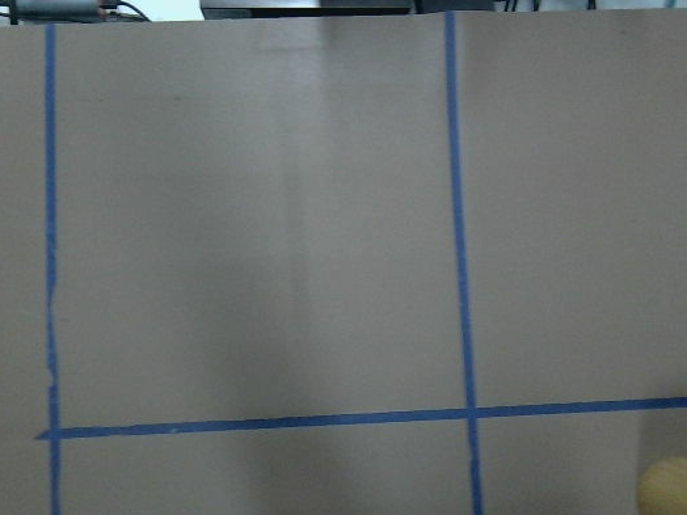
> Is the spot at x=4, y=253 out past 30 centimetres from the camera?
Yes
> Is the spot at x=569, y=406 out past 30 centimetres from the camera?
Yes
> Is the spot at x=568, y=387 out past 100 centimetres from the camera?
No
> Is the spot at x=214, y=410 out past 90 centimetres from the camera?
No
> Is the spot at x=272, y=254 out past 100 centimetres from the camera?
No
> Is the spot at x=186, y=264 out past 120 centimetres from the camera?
No
